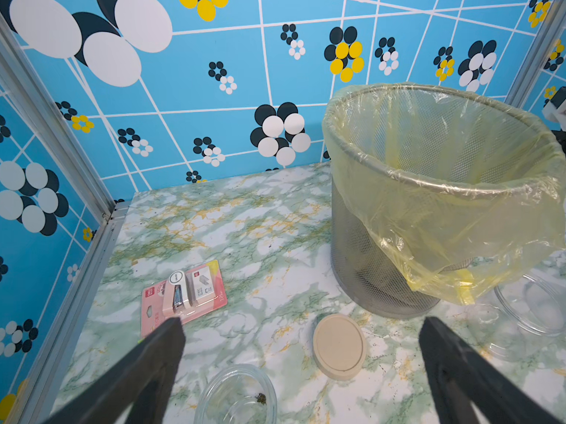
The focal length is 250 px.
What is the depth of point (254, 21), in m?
0.51
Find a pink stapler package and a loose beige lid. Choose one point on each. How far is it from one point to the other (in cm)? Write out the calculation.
Pink stapler package: pixel (183, 294), depth ~ 41.4 cm
Loose beige lid: pixel (338, 346), depth ~ 37.1 cm
Offset across the image ~ 25.9 cm
Depth offset = 41.4 - 37.1 = 4.3 cm
Distance = sqrt(offset across the image**2 + depth offset**2) = sqrt(25.9**2 + 4.3**2) = 26.3 cm
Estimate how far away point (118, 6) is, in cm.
44.1
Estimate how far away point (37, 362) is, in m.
0.40
